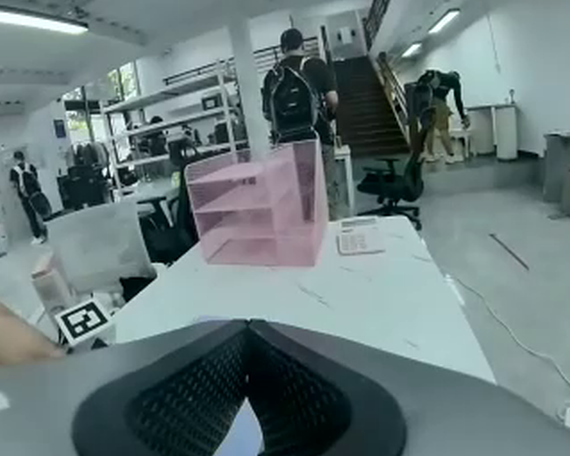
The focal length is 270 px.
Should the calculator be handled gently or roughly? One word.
Gently
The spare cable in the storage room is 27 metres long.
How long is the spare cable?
27 metres
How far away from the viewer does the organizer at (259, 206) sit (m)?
~0.650 metres.
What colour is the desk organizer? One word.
Pink
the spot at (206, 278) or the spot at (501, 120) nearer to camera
The spot at (206, 278).
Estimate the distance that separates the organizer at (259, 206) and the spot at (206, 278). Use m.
~0.238 metres.
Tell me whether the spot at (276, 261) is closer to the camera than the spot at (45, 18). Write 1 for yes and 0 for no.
1
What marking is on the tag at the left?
It has a black and white square pattern, like a fiducial marker.
